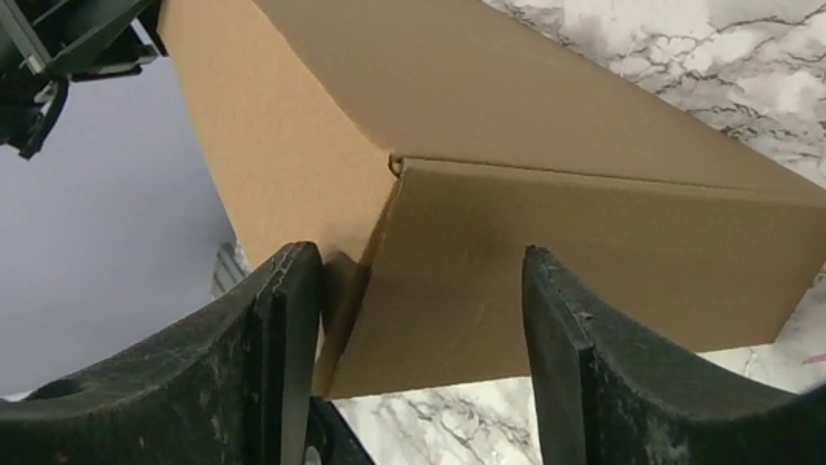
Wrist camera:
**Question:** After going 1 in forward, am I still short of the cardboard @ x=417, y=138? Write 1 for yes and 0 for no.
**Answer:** 0

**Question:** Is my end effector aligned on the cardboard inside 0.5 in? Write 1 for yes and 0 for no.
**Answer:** 0

